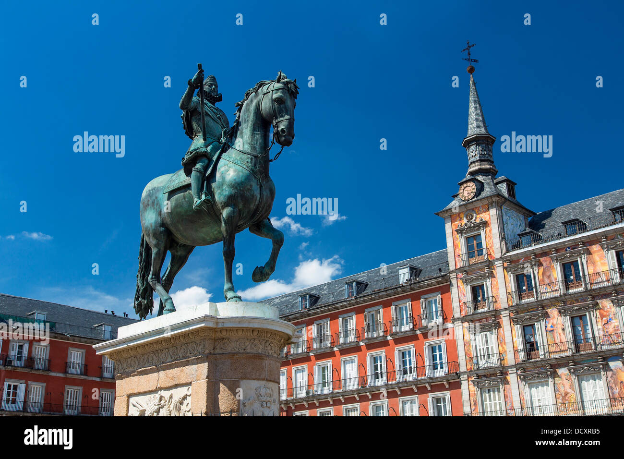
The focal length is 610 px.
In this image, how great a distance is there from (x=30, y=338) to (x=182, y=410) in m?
46.3

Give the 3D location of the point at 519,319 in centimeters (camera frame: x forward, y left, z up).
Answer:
(4066, -1380, -598)

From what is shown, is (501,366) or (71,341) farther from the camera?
(71,341)

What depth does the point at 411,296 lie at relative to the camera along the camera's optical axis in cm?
4734

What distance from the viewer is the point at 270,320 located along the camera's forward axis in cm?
779

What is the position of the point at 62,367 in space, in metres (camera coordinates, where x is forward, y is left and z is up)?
(49.41, 20.14, -11.15)

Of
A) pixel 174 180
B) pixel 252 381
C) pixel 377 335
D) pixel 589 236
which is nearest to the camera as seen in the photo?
pixel 252 381

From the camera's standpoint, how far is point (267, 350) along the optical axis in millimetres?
7918

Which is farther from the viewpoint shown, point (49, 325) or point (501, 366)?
point (49, 325)

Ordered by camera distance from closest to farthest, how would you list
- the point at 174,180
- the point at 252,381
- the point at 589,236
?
the point at 252,381 → the point at 174,180 → the point at 589,236

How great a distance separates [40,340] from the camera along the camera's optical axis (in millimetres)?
48938

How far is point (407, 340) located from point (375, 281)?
787 centimetres

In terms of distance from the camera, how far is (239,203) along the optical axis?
27.0 feet

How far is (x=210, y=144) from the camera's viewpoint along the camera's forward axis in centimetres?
880

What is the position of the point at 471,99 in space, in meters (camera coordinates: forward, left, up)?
(54.50, -14.18, 11.61)

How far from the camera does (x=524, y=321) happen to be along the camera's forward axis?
4059 centimetres

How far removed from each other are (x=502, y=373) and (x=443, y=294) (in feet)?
24.4

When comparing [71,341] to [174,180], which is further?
[71,341]

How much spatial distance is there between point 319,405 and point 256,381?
43542mm

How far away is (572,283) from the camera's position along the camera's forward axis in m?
39.6

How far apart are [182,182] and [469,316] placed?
37.4m

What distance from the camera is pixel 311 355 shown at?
5181 cm
